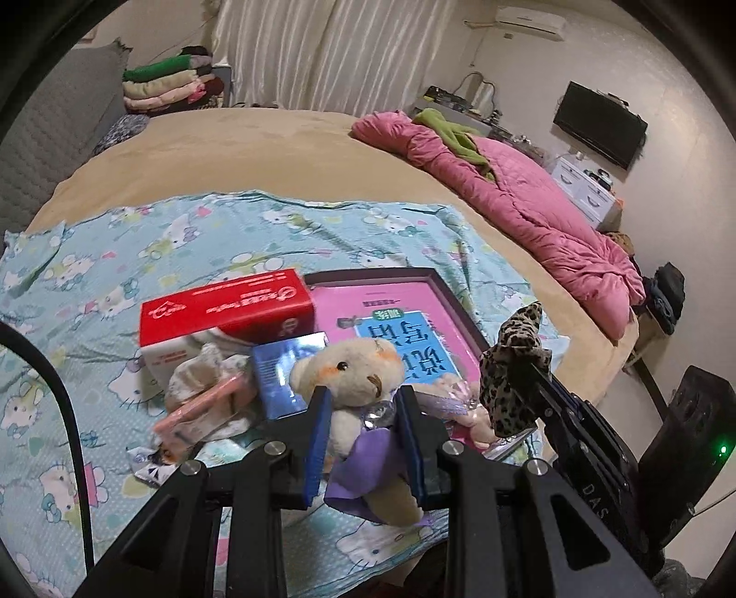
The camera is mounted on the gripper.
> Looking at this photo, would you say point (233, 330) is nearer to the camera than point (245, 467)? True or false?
false
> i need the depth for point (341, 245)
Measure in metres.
0.486
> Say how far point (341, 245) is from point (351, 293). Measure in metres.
0.129
